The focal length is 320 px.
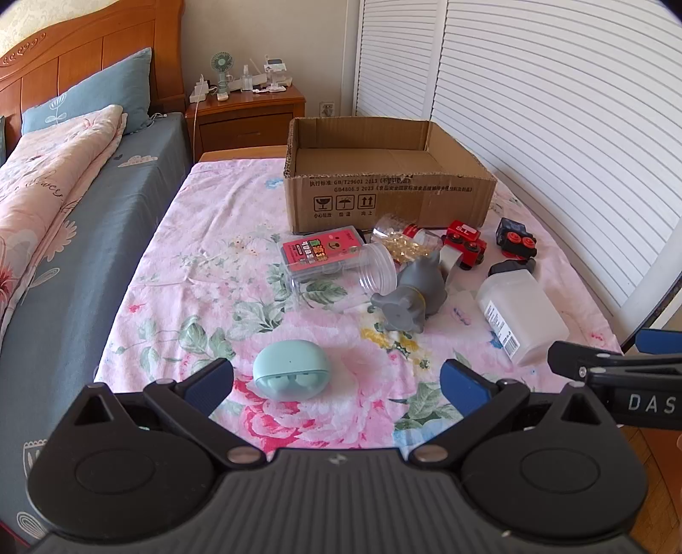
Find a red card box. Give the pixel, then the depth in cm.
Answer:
[322, 252], 32.2 cm

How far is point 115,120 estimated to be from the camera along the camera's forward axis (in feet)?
2.593

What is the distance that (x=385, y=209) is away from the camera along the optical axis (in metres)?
0.354

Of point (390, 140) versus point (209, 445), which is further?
point (390, 140)

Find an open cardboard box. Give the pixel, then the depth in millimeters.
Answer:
(384,200), 345 millimeters

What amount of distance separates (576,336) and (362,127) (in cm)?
46.3

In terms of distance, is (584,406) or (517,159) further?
(517,159)

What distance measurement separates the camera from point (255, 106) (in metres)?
1.050

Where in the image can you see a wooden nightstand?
[247, 111]

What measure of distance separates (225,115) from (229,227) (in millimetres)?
926

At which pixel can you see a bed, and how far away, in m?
(68,226), 0.523 m

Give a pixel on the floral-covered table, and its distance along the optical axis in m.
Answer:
(205, 298), 0.300 m

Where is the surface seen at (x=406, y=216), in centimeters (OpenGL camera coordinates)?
(8.1, 8.2, -36.4)

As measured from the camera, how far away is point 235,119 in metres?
1.065

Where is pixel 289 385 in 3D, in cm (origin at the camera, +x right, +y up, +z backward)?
(-3.5, -7.3, -22.3)

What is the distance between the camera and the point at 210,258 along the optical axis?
339 mm

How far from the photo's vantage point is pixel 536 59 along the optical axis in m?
0.413

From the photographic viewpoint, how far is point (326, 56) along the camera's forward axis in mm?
1297

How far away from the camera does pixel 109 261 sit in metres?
0.459

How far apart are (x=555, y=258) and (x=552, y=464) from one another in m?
0.406

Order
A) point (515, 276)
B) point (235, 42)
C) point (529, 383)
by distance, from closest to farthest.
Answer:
point (529, 383) < point (515, 276) < point (235, 42)

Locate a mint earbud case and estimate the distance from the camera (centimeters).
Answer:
(291, 369), 22.5 centimeters

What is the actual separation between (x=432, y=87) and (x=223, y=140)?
2.660 feet
